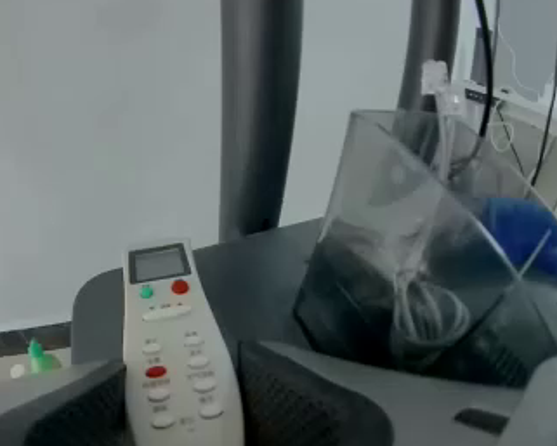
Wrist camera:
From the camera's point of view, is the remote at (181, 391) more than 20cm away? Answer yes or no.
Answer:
No
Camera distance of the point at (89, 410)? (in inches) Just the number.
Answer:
1.9
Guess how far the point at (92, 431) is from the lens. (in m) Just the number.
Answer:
0.049
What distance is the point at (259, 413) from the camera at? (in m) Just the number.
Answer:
0.081
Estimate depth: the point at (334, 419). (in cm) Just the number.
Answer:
5.6
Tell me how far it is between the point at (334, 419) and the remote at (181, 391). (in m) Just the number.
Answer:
0.052
